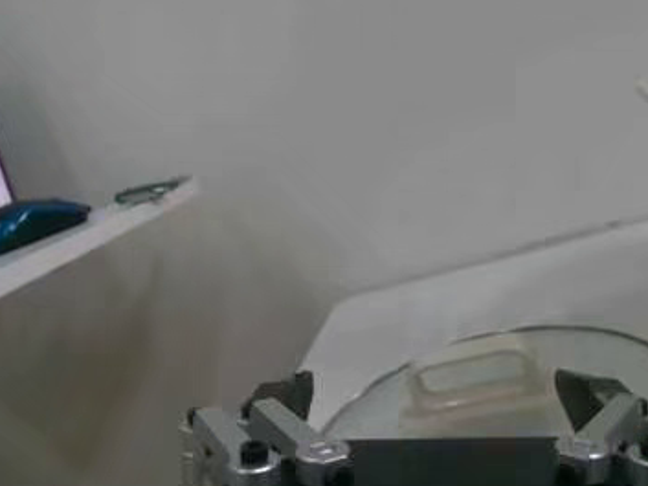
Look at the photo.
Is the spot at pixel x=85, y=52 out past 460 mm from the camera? yes
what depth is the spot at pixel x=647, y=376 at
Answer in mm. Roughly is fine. 400 mm
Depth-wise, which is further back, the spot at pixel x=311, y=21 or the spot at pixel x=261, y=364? the spot at pixel x=261, y=364
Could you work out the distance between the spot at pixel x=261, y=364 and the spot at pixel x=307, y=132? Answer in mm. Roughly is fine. 348 mm
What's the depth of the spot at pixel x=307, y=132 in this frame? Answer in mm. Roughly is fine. 779 mm
